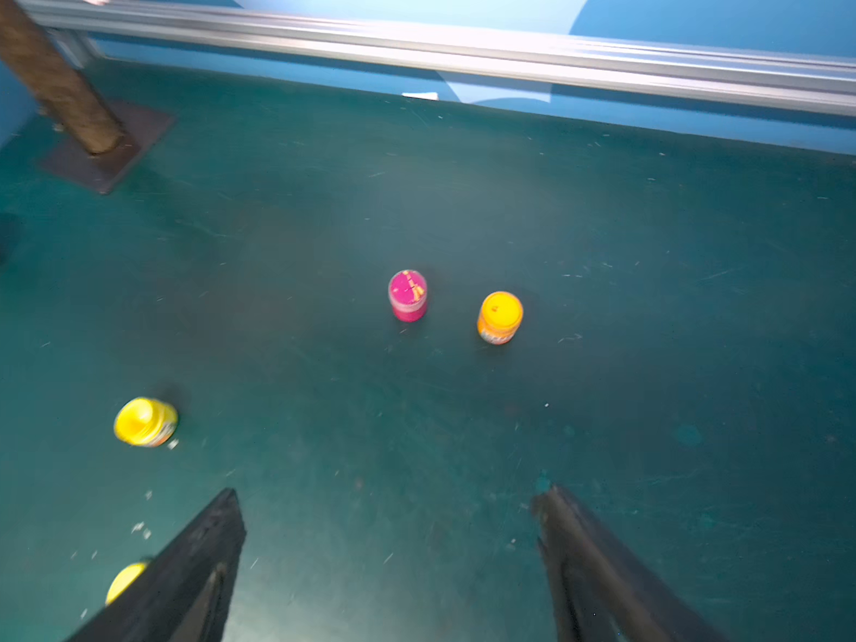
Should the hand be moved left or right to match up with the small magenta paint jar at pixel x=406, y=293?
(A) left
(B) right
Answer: B
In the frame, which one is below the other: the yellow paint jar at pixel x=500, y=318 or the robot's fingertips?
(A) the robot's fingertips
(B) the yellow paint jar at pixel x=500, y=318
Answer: A
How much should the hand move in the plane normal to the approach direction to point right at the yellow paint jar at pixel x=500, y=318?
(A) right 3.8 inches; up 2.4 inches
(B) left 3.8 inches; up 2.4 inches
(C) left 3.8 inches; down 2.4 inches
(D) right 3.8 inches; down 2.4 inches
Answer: D
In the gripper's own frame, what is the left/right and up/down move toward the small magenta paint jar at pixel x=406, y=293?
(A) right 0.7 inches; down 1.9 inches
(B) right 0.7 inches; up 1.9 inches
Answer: A
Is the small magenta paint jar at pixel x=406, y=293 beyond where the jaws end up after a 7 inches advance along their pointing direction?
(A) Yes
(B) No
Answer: A
